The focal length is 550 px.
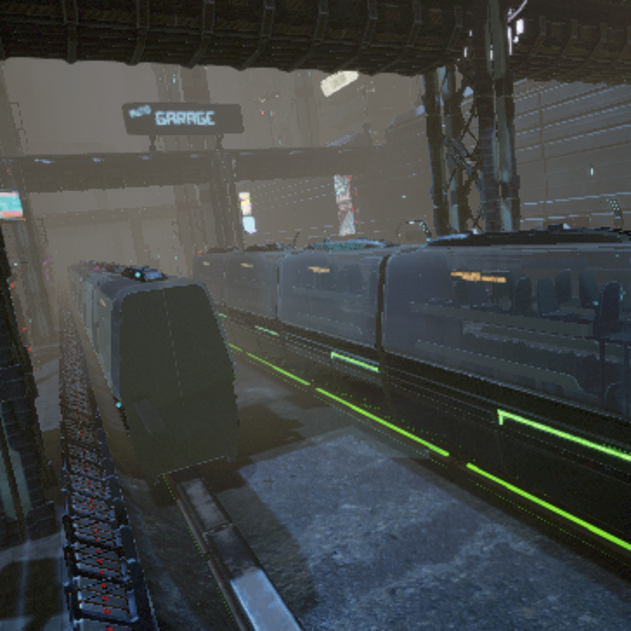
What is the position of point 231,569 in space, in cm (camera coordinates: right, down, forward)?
(-152, 480, 1062)

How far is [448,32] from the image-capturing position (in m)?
14.9

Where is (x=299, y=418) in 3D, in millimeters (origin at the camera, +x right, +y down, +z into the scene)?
(-510, 3866, 20782)

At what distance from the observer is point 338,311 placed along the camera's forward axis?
22562mm

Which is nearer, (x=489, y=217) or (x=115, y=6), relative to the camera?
(x=115, y=6)

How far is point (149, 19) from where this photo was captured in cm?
1213

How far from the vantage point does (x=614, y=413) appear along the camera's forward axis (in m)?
8.75

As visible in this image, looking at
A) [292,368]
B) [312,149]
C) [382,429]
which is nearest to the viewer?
[382,429]

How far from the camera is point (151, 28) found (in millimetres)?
12372

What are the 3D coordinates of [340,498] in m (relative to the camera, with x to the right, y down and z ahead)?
(0.71, 4.72, 14.21)

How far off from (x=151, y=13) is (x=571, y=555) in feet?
46.4

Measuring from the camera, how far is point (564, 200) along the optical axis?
29637 mm

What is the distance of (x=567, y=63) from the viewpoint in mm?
17412

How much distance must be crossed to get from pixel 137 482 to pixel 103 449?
2.75 metres

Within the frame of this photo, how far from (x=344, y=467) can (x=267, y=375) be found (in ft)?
40.4

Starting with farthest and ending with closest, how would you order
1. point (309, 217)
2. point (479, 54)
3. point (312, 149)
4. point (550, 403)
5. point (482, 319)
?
1. point (309, 217)
2. point (312, 149)
3. point (479, 54)
4. point (482, 319)
5. point (550, 403)

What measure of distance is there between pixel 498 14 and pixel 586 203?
1583cm

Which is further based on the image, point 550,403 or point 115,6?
point 115,6

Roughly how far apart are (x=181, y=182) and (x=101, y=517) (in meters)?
34.4

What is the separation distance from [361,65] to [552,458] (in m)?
11.8

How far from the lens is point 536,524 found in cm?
1162

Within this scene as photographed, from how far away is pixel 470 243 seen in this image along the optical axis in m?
12.8

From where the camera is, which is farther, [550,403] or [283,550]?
[283,550]
